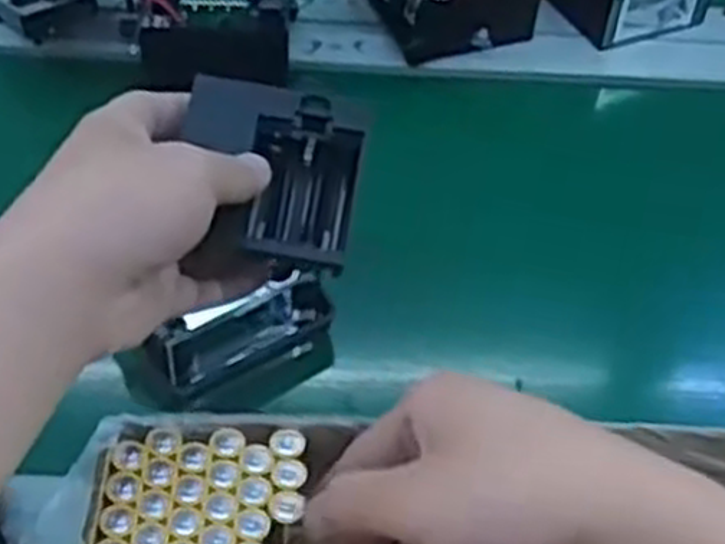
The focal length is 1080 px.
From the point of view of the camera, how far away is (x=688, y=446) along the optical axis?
42.9cm

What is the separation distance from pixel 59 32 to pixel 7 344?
1.252 ft

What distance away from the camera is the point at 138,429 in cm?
41.9

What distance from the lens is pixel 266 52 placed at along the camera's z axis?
2.157ft

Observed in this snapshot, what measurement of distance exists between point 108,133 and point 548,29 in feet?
1.31

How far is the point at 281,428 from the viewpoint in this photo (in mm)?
426

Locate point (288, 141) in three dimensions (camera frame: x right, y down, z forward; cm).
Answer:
(-3.2, -5.5, 48.0)

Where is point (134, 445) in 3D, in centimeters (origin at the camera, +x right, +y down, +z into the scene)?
(-8.8, 6.8, 41.7)

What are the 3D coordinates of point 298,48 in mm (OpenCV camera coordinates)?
(-39, -136, 690)

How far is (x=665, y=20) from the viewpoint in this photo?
0.73 meters

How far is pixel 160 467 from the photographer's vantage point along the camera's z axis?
1.352 feet

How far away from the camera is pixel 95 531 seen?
389 millimetres

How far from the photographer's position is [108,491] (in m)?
0.40

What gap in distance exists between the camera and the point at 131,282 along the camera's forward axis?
1.271ft

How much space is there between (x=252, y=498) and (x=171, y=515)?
0.100ft

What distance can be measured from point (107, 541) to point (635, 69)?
0.47 m
